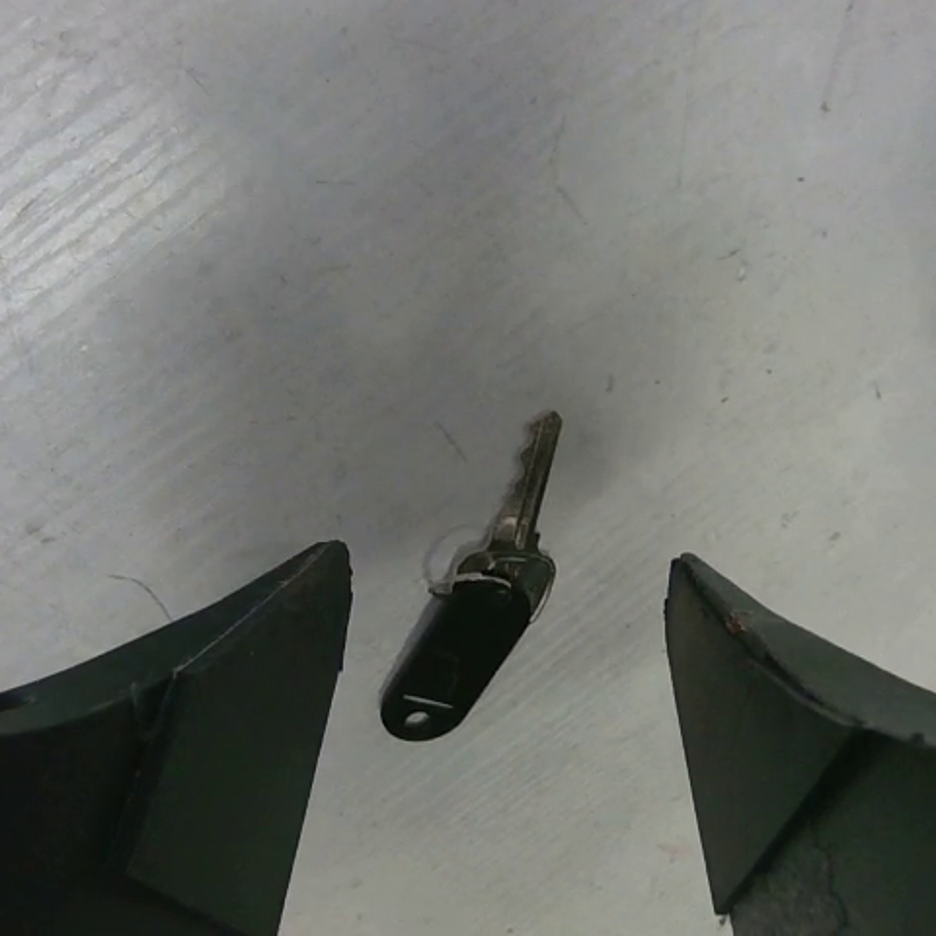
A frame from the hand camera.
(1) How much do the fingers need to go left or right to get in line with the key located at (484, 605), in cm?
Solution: left by 0.5 cm
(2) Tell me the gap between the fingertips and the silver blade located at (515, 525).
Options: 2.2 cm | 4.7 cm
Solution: 2.2 cm
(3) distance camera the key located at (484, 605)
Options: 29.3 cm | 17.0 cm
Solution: 17.0 cm
